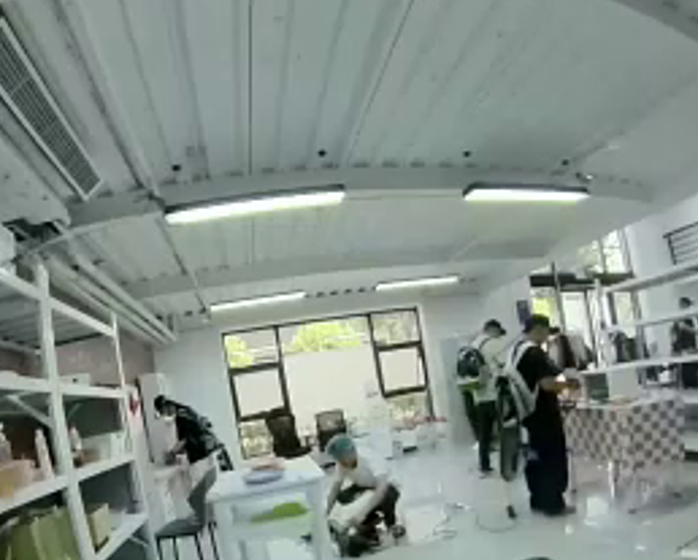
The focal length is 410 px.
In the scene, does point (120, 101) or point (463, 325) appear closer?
point (120, 101)

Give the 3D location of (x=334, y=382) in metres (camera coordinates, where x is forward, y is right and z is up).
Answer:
(5.051, -0.183, -1.276)

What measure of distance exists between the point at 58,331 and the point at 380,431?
3.88 meters

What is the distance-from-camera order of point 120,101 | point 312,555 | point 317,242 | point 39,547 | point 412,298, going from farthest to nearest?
point 412,298 > point 317,242 > point 312,555 > point 120,101 > point 39,547

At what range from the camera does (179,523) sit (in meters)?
2.37

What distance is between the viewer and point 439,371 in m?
5.28

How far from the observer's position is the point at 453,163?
3.53m

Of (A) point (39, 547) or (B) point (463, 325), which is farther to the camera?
(B) point (463, 325)

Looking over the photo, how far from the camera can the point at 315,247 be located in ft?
15.36

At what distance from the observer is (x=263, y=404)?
4819 millimetres

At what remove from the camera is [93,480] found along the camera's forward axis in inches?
86.74

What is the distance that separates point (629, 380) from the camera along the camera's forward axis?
278.5 centimetres

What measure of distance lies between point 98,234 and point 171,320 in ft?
6.45

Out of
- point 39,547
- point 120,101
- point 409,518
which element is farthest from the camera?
point 409,518

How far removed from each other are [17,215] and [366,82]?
2.18 m

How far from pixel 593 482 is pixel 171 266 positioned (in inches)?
186.30

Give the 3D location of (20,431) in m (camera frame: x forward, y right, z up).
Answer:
(1.892, -1.962, -0.756)

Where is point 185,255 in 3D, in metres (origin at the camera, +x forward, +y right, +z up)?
(4.150, -1.662, 0.307)

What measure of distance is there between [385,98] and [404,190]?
873mm

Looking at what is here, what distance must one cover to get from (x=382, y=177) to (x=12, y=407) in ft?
9.57

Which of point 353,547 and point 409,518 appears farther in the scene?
point 409,518

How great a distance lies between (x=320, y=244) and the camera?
182.45 inches

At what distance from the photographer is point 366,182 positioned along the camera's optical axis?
3305 millimetres
